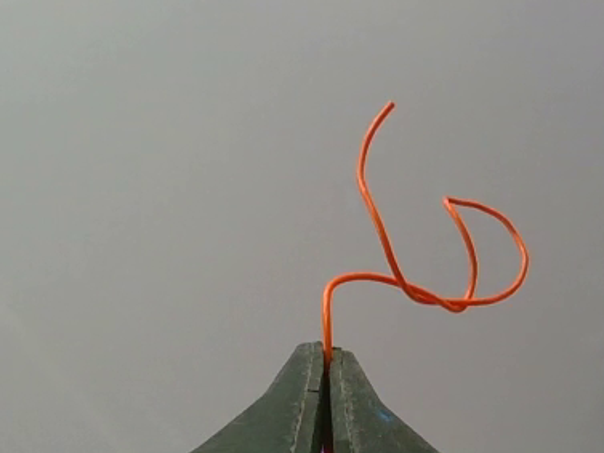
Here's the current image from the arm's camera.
point column 329, row 111 depth ... 55.4 centimeters
depth reading for point column 128, row 28 ... 53.7 centimeters
camera depth of point column 213, row 349 ... 53.2 centimeters
range to point column 596, row 314 ... 56.4 centimeters
point column 308, row 103 camera depth ... 55.1 centimeters
point column 274, row 98 depth from viewpoint ... 54.8 centimeters
